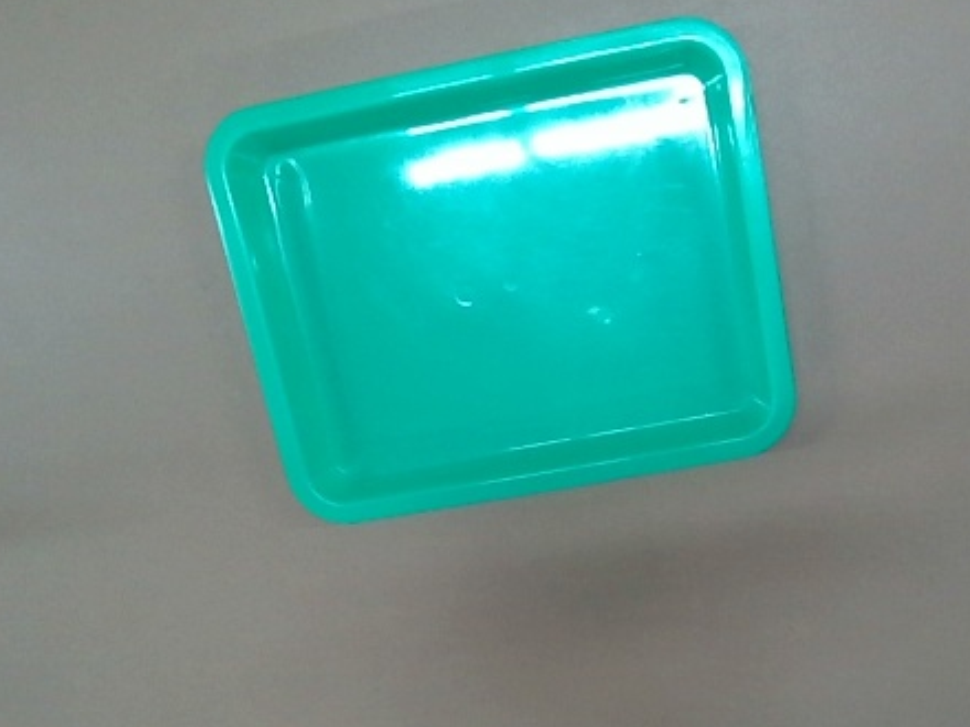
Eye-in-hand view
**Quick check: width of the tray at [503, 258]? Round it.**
33 centimeters

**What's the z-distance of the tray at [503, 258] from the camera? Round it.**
55 centimeters

